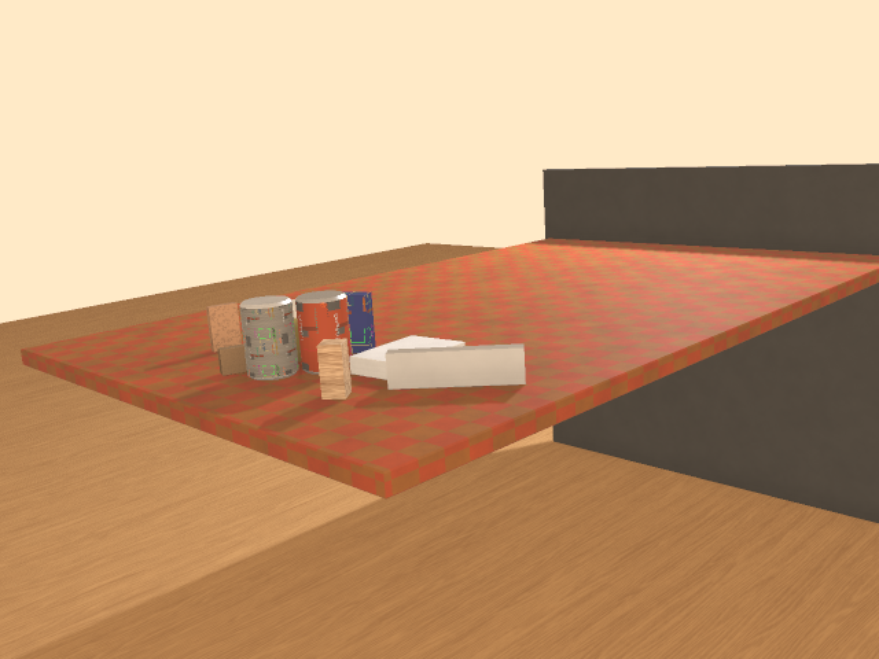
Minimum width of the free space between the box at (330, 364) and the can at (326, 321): 9.0 cm
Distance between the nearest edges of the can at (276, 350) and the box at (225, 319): 16.6 cm
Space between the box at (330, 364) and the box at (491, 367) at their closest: 4.8 cm
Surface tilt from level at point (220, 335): 89°
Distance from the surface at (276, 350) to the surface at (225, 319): 24.0 cm
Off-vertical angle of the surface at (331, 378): 0°
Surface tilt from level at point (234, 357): 90°
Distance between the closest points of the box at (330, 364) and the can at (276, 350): 11.0 cm
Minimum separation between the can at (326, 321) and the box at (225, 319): 20.0 cm
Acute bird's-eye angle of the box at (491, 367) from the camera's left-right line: 5°
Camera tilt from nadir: 77°
